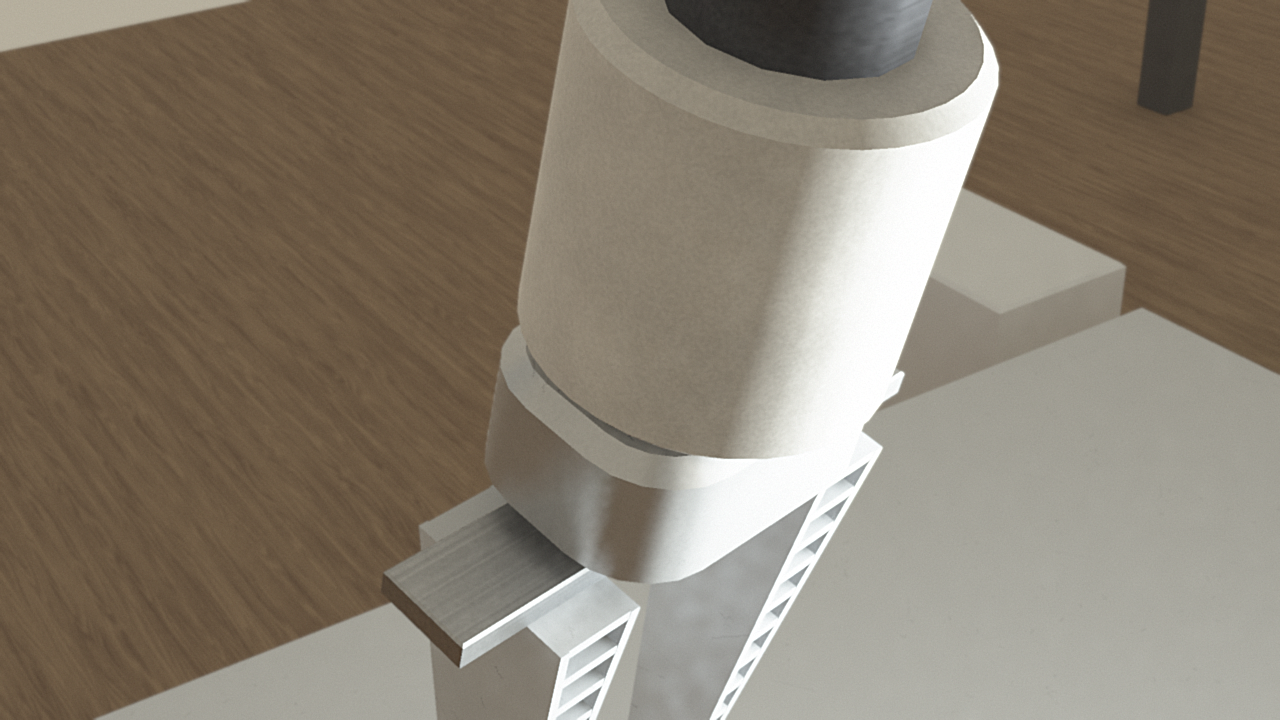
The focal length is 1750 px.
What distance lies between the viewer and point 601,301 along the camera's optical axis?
0.27 meters

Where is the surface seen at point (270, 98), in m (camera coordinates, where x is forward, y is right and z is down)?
(3.709, -0.784, -0.555)

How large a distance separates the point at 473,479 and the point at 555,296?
2.14 m

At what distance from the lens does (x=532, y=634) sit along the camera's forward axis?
29.4cm

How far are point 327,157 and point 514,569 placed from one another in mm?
3206

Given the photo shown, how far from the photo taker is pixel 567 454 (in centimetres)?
28.3

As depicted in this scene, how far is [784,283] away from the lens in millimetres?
253

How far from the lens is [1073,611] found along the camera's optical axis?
1.02 metres

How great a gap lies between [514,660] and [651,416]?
0.193ft

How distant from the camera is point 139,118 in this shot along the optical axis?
3626mm

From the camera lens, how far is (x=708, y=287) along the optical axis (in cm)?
25.5

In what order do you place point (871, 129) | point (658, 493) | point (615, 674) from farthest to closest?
point (615, 674) → point (658, 493) → point (871, 129)

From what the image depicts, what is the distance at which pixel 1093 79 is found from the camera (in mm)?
3681

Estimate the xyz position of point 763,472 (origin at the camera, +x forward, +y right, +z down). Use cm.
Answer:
(29.2, 2.1, 1.9)

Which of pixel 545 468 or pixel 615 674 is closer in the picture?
pixel 545 468

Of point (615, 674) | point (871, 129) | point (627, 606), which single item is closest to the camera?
point (871, 129)

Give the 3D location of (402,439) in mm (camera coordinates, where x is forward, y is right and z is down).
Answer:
(2496, -339, 114)

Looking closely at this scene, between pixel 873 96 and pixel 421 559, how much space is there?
110mm

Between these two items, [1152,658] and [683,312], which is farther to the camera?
[1152,658]

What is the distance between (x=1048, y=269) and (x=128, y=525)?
129.4cm

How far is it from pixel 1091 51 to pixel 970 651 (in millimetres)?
3073

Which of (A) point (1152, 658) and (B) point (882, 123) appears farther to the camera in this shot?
(A) point (1152, 658)

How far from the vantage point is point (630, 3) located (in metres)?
0.25
